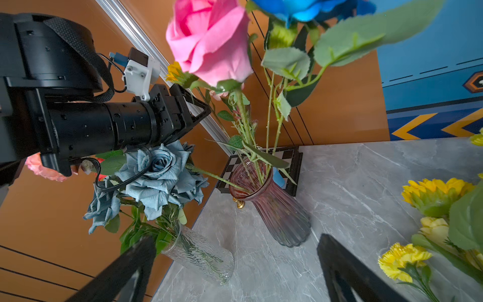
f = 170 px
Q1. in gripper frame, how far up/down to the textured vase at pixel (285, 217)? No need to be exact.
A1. down 19 centimetres

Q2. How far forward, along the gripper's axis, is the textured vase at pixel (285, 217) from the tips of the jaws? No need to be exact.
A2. 19 centimetres

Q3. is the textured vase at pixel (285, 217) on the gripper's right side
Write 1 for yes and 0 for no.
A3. 1

